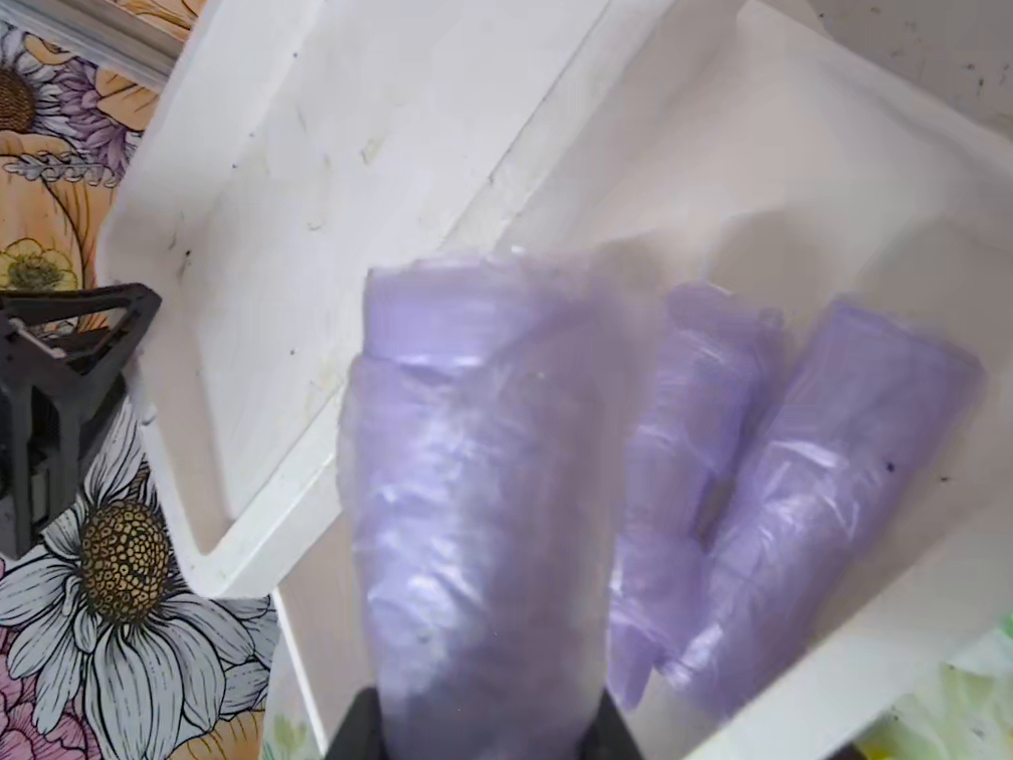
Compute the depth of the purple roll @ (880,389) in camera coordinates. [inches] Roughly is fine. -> Depth: 6 in.
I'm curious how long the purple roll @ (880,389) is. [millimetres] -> I'd put the purple roll @ (880,389) at 101 mm.
